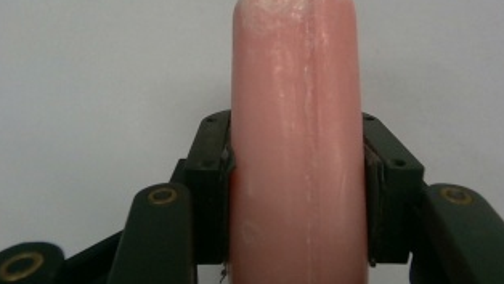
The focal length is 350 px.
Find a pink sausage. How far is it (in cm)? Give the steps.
Location: (297, 265)
Edge pixels: (231, 144), (361, 144)
Size in pixels = 361 - 231 = 130 px
Physical size ≈ 2.9 cm
Depth = focal length * physical size / size in pixels = 350 * 2.9 / 130 = 7.8 cm
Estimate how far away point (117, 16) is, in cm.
18.3
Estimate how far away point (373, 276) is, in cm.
13.6
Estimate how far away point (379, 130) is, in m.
0.09
